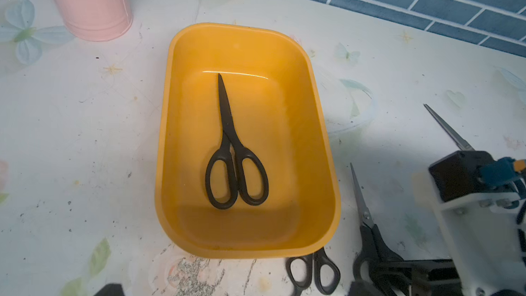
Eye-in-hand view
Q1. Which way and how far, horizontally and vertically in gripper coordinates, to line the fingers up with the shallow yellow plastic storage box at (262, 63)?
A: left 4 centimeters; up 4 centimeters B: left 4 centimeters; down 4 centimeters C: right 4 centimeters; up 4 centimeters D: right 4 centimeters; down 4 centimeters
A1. C: right 4 centimeters; up 4 centimeters

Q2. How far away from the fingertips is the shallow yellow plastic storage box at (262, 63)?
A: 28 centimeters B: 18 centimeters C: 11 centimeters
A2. A: 28 centimeters

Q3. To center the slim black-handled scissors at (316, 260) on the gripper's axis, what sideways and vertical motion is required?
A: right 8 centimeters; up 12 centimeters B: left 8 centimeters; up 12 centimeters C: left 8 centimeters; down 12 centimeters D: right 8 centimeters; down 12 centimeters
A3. D: right 8 centimeters; down 12 centimeters

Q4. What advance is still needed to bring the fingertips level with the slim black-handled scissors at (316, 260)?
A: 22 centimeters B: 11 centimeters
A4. B: 11 centimeters

